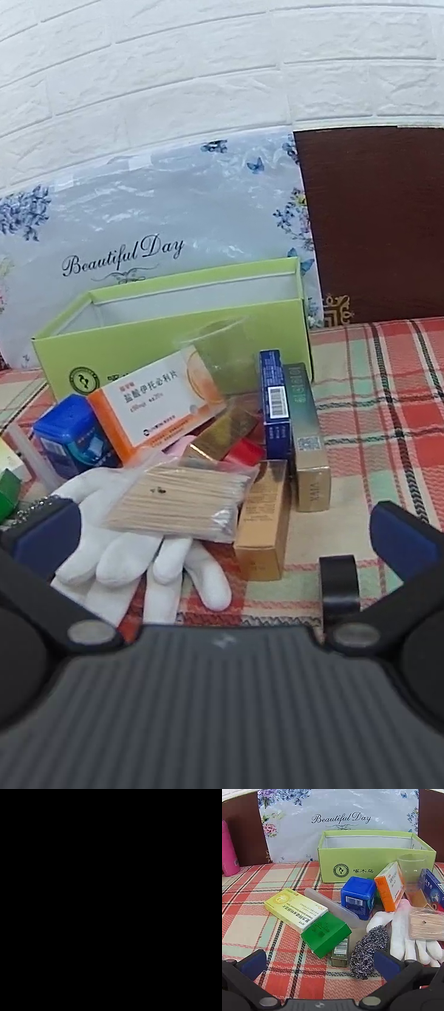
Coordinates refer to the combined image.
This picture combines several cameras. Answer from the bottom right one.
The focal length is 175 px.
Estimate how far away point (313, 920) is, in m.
0.298
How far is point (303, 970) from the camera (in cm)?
24.2
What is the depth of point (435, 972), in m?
0.077
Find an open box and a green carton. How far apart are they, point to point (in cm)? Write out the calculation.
Open box: at (373, 859), depth ~ 36.3 cm
Green carton: at (326, 934), depth ~ 24.2 cm
Gap across the image ~ 18.1 cm
Depth gap = 36.3 - 24.2 = 12.1 cm
Straight-line distance = sqrt(gap across the image**2 + depth gap**2) = sqrt(18.1**2 + 12.1**2) = 21.8 cm
